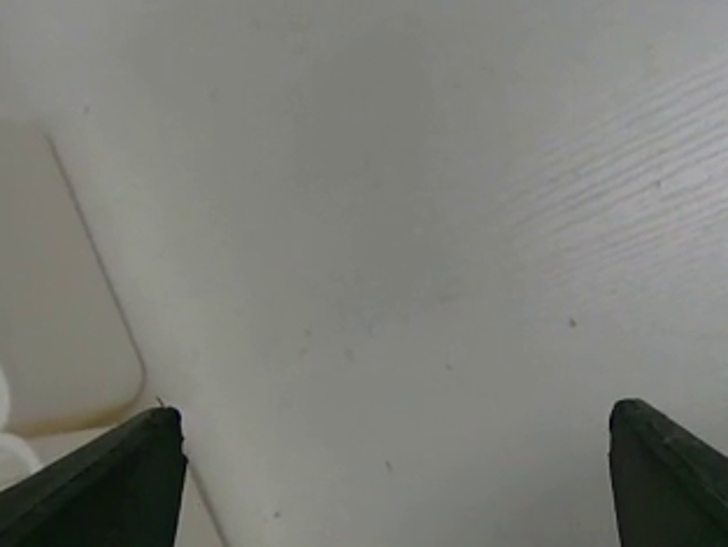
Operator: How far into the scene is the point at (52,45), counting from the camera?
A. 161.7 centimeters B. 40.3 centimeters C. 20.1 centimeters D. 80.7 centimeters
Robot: B.
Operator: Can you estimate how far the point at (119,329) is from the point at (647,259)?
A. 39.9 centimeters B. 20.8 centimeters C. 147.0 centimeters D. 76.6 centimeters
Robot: B.
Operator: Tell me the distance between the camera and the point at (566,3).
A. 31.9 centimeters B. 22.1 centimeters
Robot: A.
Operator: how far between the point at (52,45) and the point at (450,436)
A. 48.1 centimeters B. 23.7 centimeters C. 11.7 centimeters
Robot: B.
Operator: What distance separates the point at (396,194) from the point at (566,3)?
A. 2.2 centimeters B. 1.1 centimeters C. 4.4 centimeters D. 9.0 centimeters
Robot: D.
